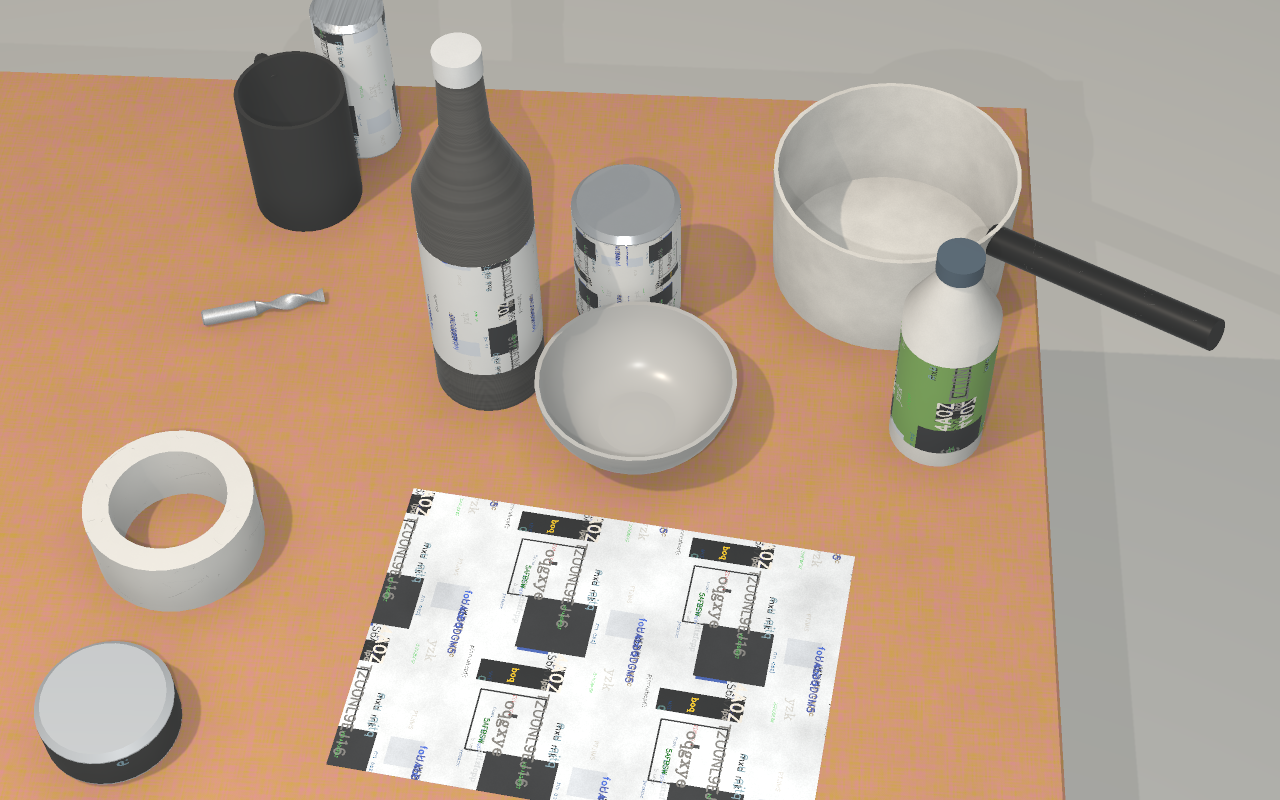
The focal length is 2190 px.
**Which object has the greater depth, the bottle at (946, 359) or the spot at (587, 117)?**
The spot at (587, 117), I'd say.

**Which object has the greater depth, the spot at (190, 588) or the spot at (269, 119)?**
The spot at (269, 119), I'd say.

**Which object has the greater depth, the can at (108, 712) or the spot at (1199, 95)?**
The spot at (1199, 95), I'd say.

